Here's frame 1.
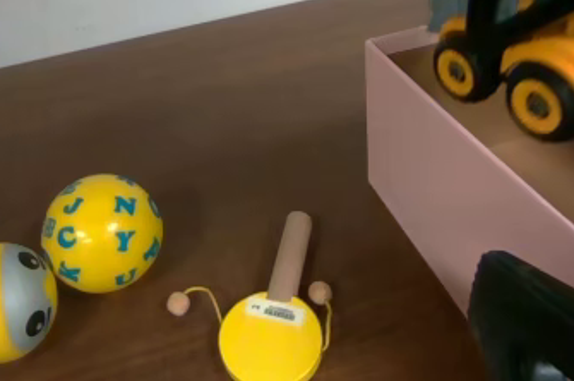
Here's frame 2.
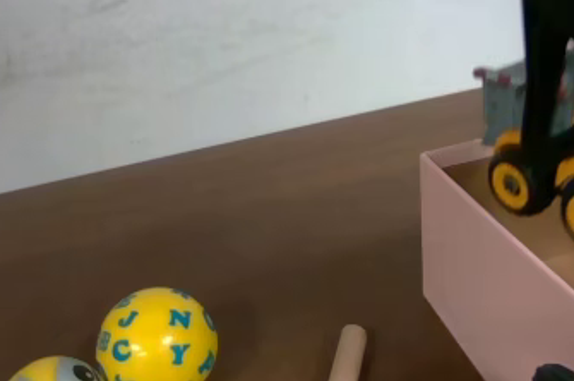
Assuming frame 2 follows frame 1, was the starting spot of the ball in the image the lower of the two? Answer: no
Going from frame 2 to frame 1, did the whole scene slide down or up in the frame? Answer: up
